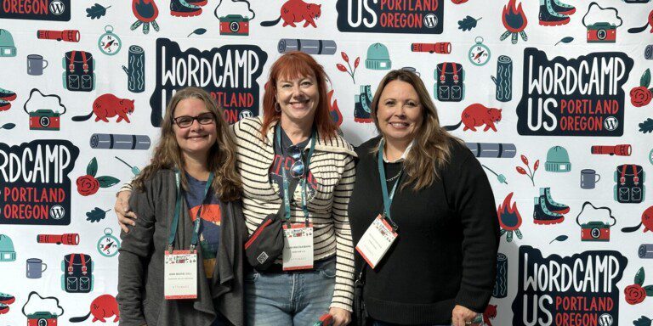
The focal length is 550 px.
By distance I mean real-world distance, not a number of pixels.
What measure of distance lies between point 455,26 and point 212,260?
149 cm

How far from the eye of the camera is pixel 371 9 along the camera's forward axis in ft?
8.22

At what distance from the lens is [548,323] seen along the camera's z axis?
2.64 metres

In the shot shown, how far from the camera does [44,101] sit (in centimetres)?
250

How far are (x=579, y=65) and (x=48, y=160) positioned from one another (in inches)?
97.3

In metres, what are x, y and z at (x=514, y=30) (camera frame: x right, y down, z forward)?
(0.86, -0.61, 2.53)

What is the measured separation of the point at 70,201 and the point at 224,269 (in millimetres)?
1069

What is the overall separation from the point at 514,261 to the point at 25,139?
2333mm

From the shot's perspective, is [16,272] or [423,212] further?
[16,272]

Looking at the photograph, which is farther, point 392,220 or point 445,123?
point 445,123

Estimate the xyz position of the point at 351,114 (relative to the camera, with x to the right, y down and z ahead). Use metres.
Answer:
(0.12, -0.23, 2.56)

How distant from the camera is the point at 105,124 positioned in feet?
8.23

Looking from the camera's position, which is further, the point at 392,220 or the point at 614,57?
the point at 614,57

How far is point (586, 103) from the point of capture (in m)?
2.55

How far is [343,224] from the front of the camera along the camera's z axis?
2.08m

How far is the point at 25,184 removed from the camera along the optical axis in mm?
2535

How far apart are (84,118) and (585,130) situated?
7.54 feet

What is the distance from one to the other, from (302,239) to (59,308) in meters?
1.37

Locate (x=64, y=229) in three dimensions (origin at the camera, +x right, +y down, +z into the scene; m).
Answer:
(-1.21, 0.31, 2.55)

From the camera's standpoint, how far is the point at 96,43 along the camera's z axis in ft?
8.16

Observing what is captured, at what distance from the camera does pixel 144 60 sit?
250cm
